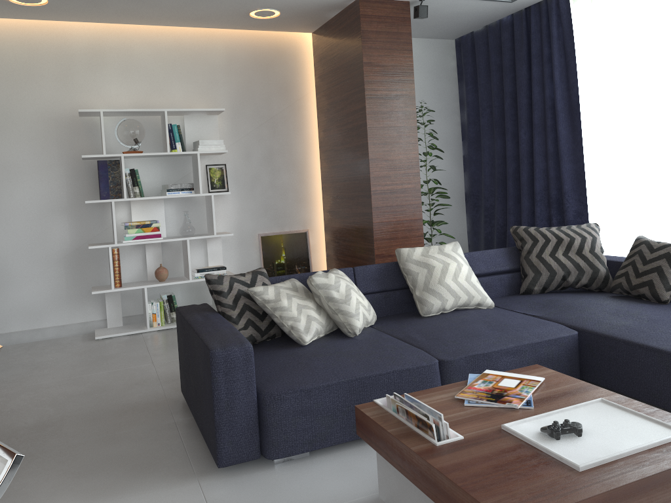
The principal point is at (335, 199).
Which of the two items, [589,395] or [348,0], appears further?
[348,0]

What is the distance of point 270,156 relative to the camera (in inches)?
214

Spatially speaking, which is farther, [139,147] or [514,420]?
[139,147]

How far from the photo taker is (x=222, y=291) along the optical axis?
291cm

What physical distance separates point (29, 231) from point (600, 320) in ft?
13.7

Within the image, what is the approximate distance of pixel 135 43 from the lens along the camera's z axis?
497 cm

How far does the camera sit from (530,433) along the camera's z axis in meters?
1.68

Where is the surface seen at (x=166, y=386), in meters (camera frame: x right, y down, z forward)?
(-0.98, 1.08, 3.35)

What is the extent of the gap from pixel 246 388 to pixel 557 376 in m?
1.19

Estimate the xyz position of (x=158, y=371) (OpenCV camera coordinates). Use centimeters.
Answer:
(-111, 108, 364)

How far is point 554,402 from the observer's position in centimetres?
191

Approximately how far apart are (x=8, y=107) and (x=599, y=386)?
15.1ft

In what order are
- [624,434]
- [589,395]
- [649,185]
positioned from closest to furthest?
[624,434], [589,395], [649,185]

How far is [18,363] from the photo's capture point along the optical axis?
4030 millimetres

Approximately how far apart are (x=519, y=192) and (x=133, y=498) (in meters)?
4.27

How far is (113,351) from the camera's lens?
4.20 metres

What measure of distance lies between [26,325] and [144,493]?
3049 mm

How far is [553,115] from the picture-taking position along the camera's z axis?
495cm

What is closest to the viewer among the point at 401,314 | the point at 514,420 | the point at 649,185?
the point at 514,420

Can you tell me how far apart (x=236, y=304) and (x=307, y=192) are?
274 centimetres

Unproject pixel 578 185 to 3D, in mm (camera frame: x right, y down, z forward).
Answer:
(1991, -122, 4734)

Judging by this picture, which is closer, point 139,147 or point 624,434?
point 624,434

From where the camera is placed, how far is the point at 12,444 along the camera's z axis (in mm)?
2675
